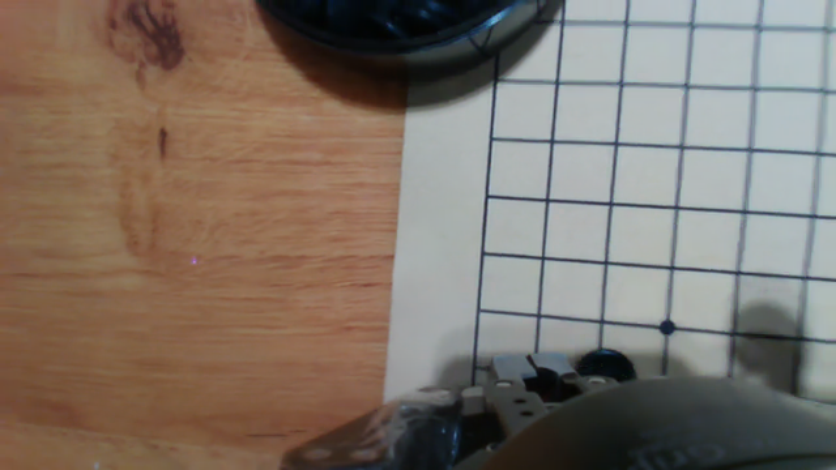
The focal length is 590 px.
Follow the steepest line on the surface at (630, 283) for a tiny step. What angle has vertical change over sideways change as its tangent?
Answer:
1 degree
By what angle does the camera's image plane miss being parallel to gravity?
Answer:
82 degrees
